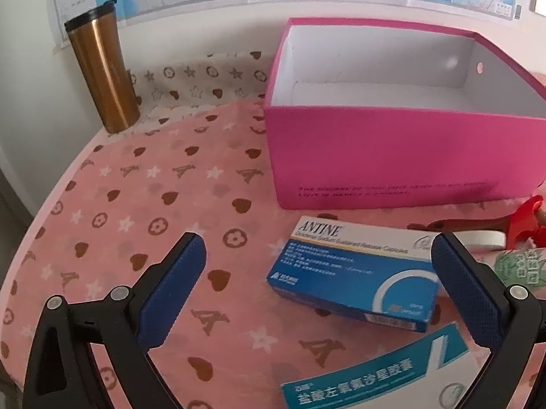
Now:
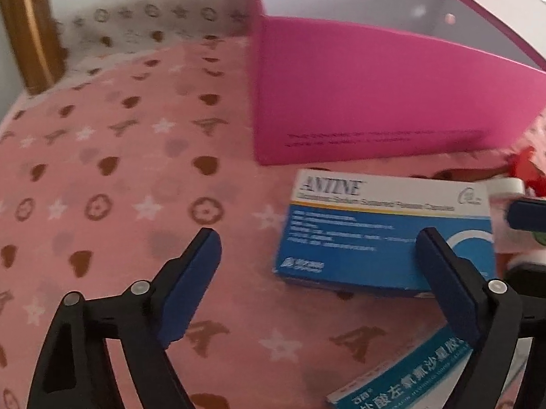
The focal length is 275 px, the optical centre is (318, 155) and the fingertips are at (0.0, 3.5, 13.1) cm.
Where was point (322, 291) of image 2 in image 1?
[306, 307]
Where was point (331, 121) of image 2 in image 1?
[334, 178]
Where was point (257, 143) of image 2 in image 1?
[277, 192]
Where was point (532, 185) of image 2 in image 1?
[530, 235]
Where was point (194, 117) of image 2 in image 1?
[238, 167]
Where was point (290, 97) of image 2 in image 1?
[294, 161]
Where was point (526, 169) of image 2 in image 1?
[525, 220]
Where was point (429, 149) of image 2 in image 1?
[432, 201]
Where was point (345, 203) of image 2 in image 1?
[325, 241]
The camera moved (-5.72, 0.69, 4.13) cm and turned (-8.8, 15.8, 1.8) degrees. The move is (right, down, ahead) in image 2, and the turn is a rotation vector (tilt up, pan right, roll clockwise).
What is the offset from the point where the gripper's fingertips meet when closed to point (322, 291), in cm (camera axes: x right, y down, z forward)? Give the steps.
Same point in image 1: (306, 307)
Lens distortion: large, but it has little effect on this depth
Corrected for the turn = (306, 307) rotated by (8.8, -15.8, -1.8) degrees = (235, 263)
Parallax in x = 235 - 322 = -87 px
Pixels from centre = 235 - 318 = -83 px
Depth = (focal length * move right - pixels from centre * move ahead) / parallax = (275 * (-5.72) - (-83) * 4.13) / (-87) = (-1573 - (-342.79)) / (-87) = -1230.21 / (-87) = 14.1 cm
Right of the camera ≈ 0.2 cm
Down from the camera ≈ 7.6 cm
Offset = (right, down, depth) - fingertips = (0.2, 7.6, 14.1) - (0.0, 3.5, 13.1) = (0.2, 4.1, 1.0) cm
Would closing now pinch that exact spot? no
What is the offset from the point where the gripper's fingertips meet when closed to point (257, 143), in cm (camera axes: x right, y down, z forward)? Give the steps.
Same point in image 1: (277, 192)
Lens distortion: small
Corrected for the turn = (277, 192) rotated by (8.8, -15.8, -1.8) degrees = (195, 153)
Parallax in x = 195 - 257 = -62 px
Pixels from centre = 195 - 318 = -123 px
Depth = (focal length * move right - pixels from centre * move ahead) / parallax = (275 * (-5.72) - (-123) * 4.13) / (-62) = (-1573 - (-507.99)) / (-62) = -1065.01 / (-62) = 17.2 cm
Right of the camera = (x - centre x) * depth / focal length = (257 - 318) * 17.2 / 275 = -3.8 cm
Down from the camera = (y - centre y) * depth / focal length = (143 - 155) * 17.2 / 275 = -0.8 cm
Offset = (right, down, depth) - fingertips = (-3.8, -0.8, 17.2) - (0.0, 3.5, 13.1) = (-3.8, -4.3, 4.1) cm
Would closing now pinch that exact spot? no
